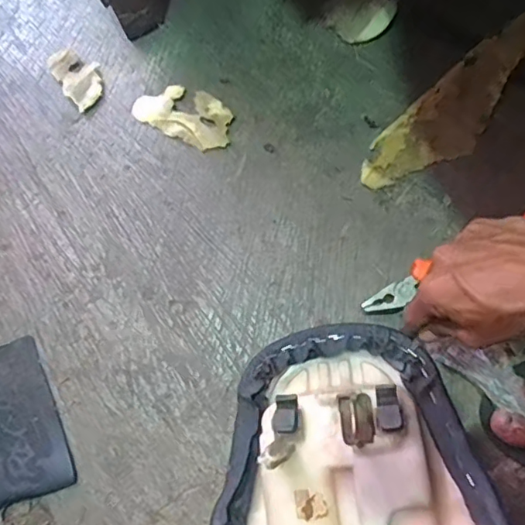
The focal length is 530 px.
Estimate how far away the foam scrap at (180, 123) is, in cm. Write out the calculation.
Edges: (136, 99), (229, 142)
Real size ≈ 11.7 cm
Size in the image = sqrt((229 - 136)^2 + (142 - 99)^2) = 102 px
Depth = focal length * real size / size in the image = 530 * 11.7 / 102 = 60.8 cm
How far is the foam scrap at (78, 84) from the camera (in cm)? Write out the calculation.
Edges: (61, 49), (95, 104)
Real size ≈ 7.5 cm
Size in the image = sqrt((95 - 61)^2 + (104 - 49)^2) = 65 px
Depth = focal length * real size / size in the image = 530 * 7.5 / 65 = 61.2 cm
